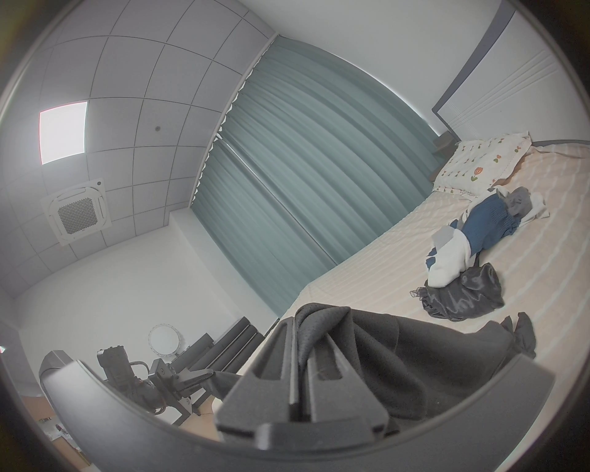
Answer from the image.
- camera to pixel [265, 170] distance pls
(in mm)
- About 1903 millimeters
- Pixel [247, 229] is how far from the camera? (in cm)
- About 237.7 centimeters
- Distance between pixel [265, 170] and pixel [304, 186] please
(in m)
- About 0.570 meters
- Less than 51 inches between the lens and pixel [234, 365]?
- Nope
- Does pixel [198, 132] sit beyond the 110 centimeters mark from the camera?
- Yep
